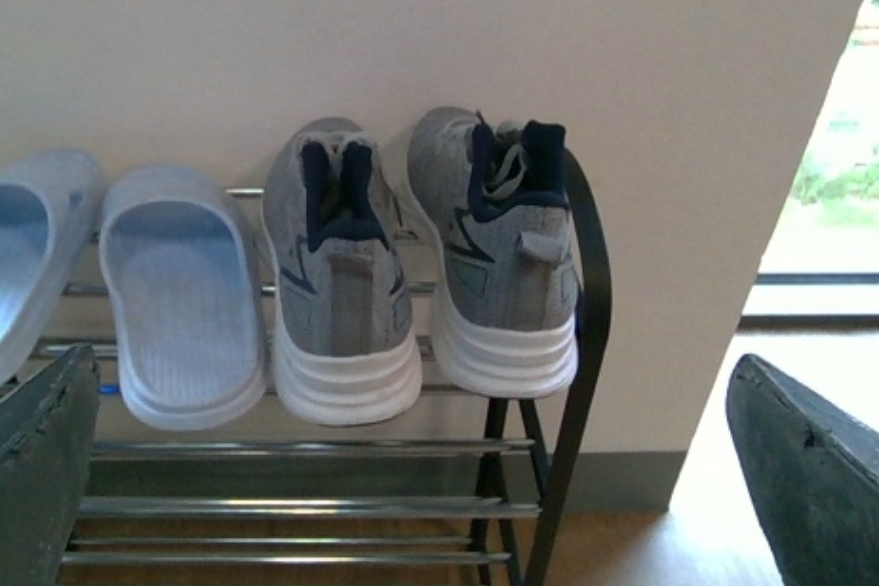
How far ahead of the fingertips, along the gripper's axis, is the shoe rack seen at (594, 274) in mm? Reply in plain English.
280 mm from the fingertips.

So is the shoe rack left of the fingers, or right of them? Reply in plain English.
Right, judging by the image.

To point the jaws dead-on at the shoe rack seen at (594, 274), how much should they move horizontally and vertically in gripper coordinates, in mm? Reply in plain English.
The gripper should go 130 mm to the right and 184 mm down.

